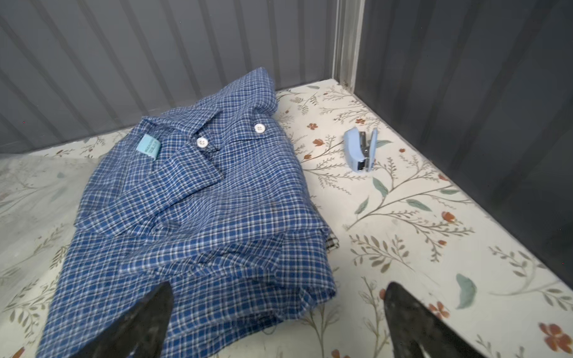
[request] Along the viewing direction, how far away is point (390, 80)? Use m.
[reply] 0.370
[request] i need the depth for point (480, 175)
Use m.
[reply] 0.258
[request] am i right that point (225, 148) is further from camera than point (406, 56)
[reply] No.
